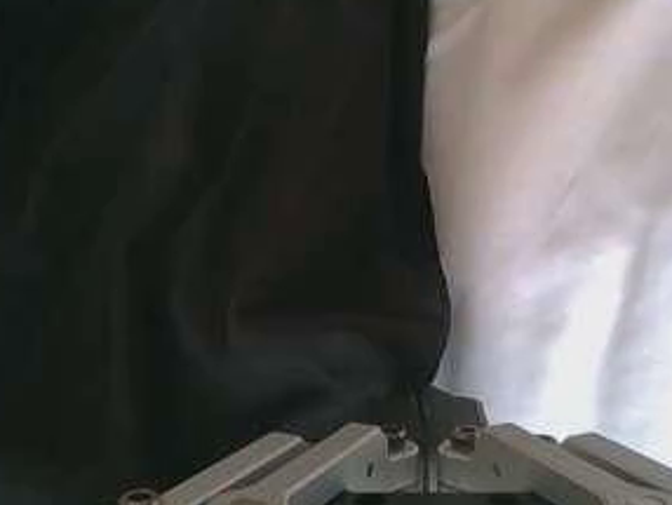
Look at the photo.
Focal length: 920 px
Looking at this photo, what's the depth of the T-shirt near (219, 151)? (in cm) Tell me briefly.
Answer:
The distance from the camera to the T-shirt near (219, 151) is 40.2 centimeters.
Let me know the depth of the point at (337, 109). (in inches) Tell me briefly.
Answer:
The estimated depth of the point at (337, 109) from the camera is 13.2 inches.
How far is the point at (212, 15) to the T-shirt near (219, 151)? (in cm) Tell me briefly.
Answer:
The distance from the point at (212, 15) to the T-shirt near (219, 151) is 9.0 centimeters.
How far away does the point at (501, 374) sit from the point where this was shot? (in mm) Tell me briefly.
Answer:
From the viewpoint of this photo, the point at (501, 374) is 276 millimeters away.
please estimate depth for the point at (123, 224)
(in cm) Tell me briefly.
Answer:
Relative to the camera, the point at (123, 224) sits at a depth of 40.7 centimeters.
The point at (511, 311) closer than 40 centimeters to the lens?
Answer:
Yes.
